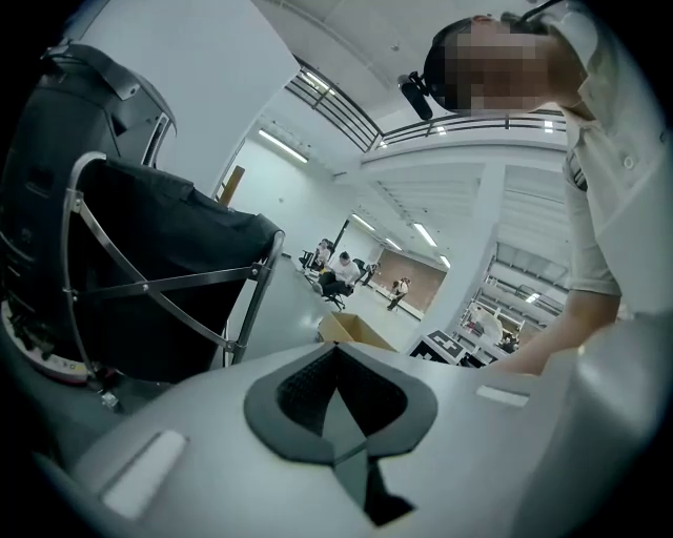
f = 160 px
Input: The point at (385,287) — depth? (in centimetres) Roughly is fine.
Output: 575
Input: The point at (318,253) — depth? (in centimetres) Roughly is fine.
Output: 359
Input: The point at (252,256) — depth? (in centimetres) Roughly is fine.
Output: 32
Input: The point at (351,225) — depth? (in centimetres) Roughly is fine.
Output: 499
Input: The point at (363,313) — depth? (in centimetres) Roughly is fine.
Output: 350
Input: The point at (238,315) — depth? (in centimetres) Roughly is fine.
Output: 112
